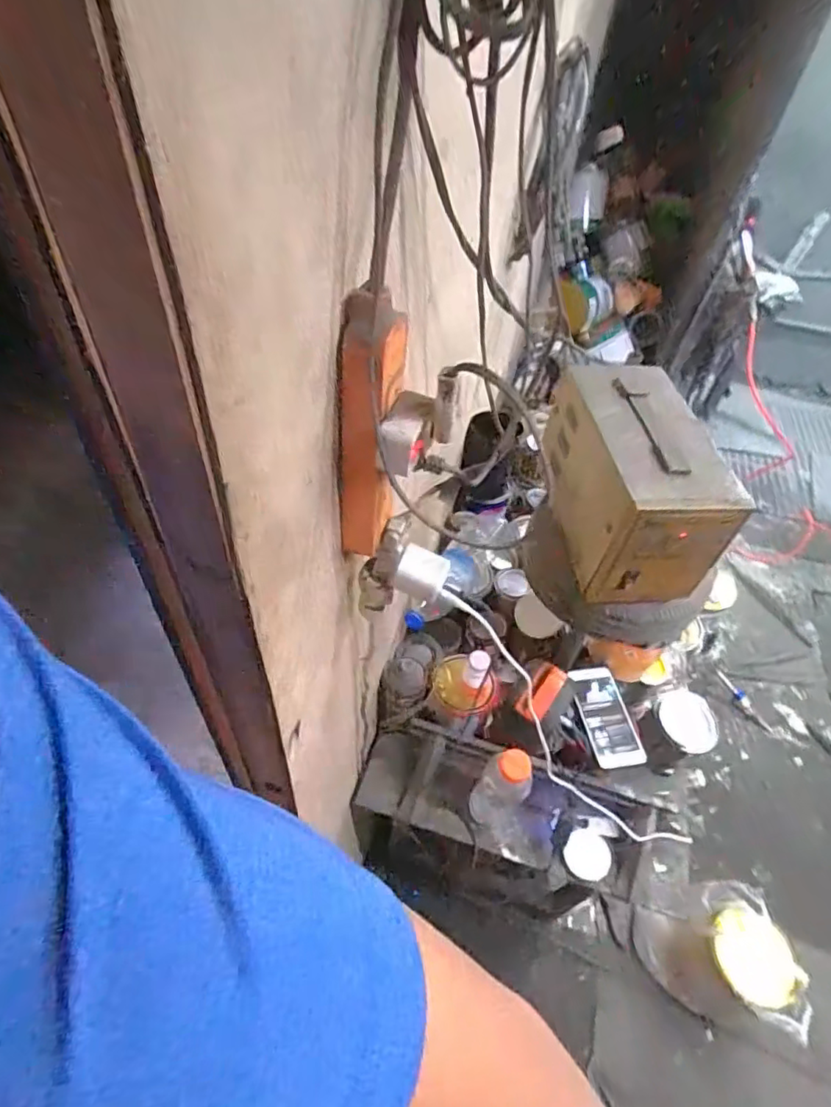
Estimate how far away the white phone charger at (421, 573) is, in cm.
51.8
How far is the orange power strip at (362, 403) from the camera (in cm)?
41.6
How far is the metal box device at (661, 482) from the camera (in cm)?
67.7
